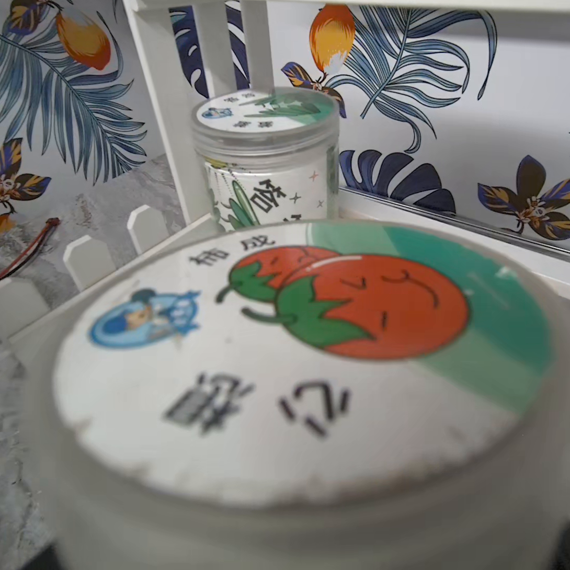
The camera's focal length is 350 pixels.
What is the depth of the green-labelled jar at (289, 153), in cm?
18.7
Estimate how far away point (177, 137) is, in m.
0.209
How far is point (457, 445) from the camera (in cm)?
6.1
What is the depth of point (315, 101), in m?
0.203
